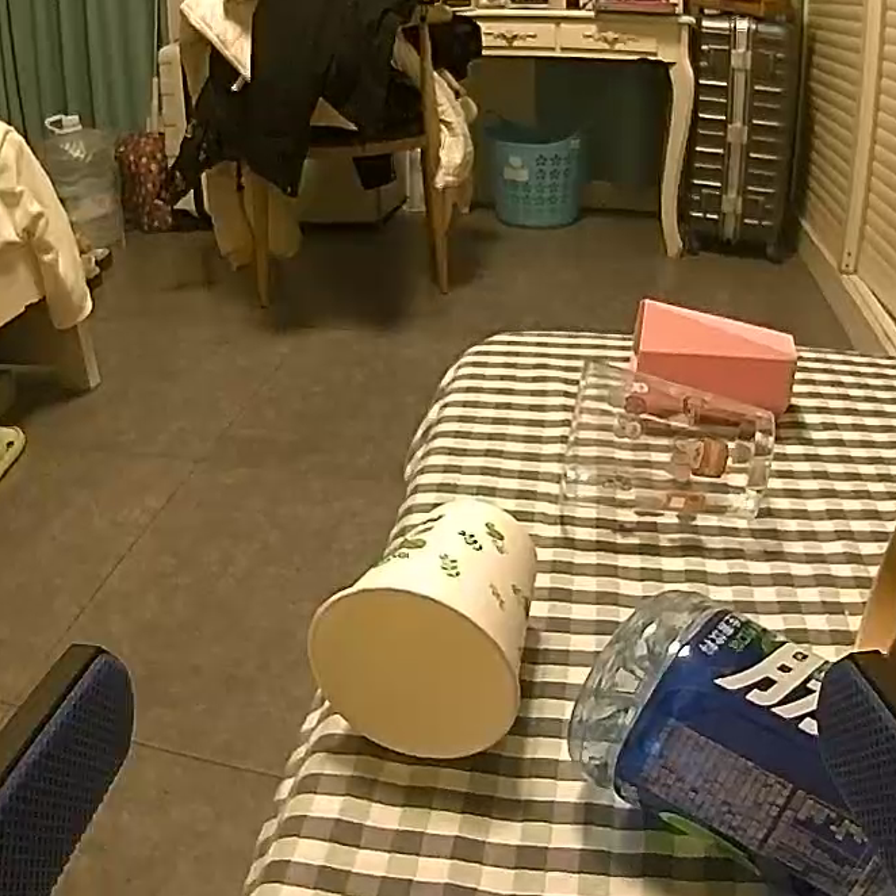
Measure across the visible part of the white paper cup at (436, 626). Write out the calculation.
Real span ≈ 6.6 cm
Endpoints: (317, 611), (522, 638)
Span in pixels = √((522 − 317)² + (638 − 611)²) = 207 px
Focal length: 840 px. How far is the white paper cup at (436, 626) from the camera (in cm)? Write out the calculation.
Distance from the camera = focal length × real span ÷ span in pixels = 840 × 6.6 ÷ 207 = 26.8 cm
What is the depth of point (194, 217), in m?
2.620
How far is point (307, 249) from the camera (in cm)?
239.4
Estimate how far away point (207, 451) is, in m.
1.423
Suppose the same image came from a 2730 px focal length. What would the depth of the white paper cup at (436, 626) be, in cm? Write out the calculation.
Distance from the camera = focal length × real span ÷ span in pixels = 2730 × 6.6 ÷ 207 = 87.0 cm
